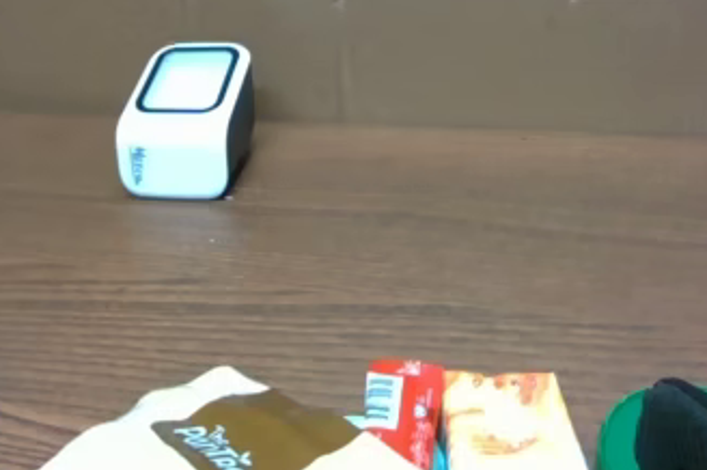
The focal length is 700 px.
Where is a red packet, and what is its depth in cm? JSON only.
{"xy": [406, 384], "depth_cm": 30.6}
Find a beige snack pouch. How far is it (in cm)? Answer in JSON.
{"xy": [223, 468], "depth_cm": 26.9}
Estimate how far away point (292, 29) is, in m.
0.634
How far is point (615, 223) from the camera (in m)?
0.467
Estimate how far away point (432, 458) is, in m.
0.273
